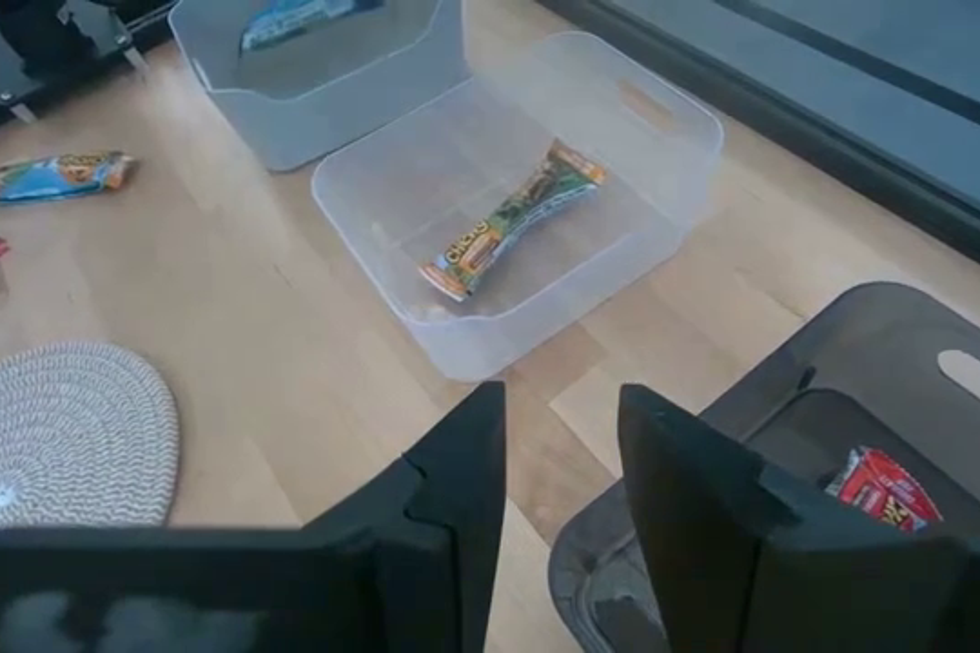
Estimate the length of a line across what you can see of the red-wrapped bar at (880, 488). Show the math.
Actual span ≈ 4.2 cm
Endpoints: (845, 465), (932, 522)
Span in pixels = √((932 − 845)² + (522 − 465)²) = 104 px
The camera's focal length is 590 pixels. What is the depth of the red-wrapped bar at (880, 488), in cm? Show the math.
Depth = focal length × actual span / span in pixels = 590 × 4.2 / 104 = 23.8 cm
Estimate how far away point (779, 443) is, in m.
0.297
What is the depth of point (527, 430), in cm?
31.7
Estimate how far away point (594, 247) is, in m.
0.375
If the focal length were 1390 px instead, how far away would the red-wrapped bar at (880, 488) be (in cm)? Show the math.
Depth = focal length × actual span / span in pixels = 1390 × 4.2 / 104 = 56.1 cm
